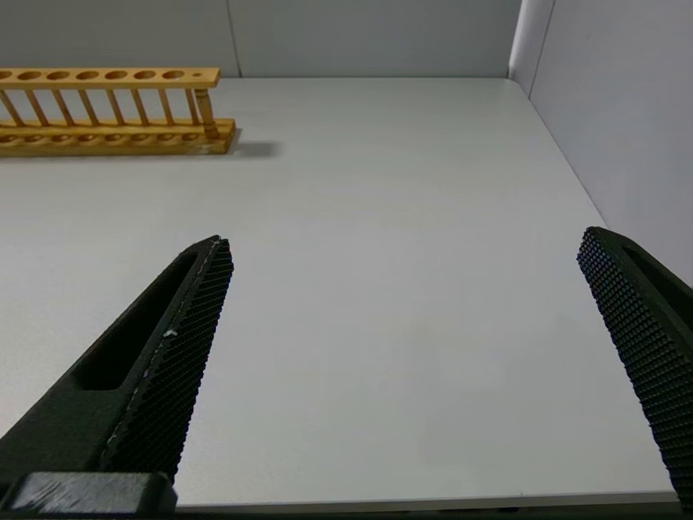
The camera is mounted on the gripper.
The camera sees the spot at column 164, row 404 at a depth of 8cm.
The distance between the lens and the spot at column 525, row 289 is 39cm.
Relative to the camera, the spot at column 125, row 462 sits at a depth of 6cm.
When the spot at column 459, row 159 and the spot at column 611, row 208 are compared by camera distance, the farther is the spot at column 459, row 159.
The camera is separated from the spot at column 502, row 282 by 40cm.
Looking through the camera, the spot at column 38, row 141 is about 54cm away.
